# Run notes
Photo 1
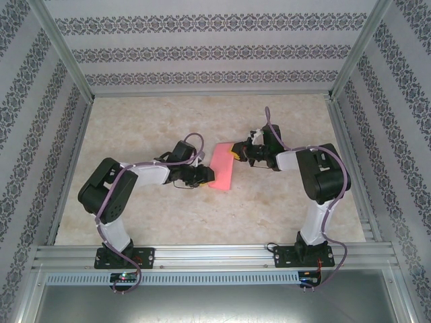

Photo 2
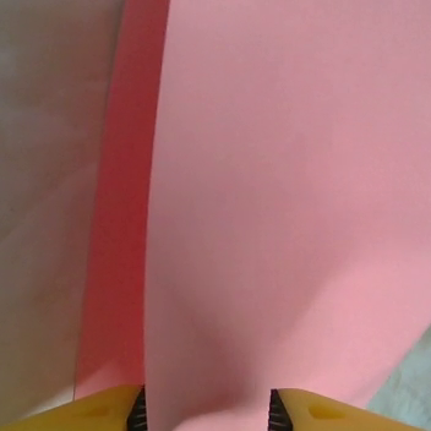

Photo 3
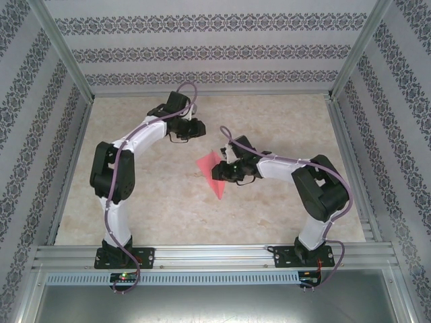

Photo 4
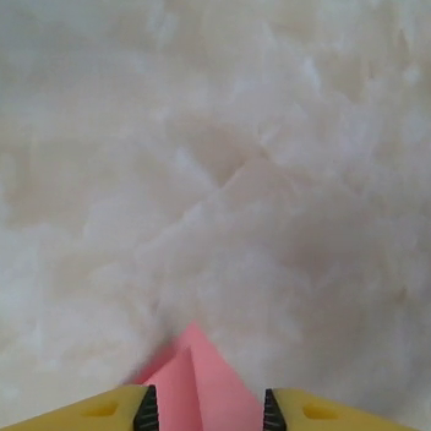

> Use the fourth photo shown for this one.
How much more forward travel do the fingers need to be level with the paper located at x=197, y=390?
approx. 9.5 centimeters
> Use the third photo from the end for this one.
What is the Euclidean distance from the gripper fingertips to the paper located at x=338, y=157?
approx. 5.9 centimeters
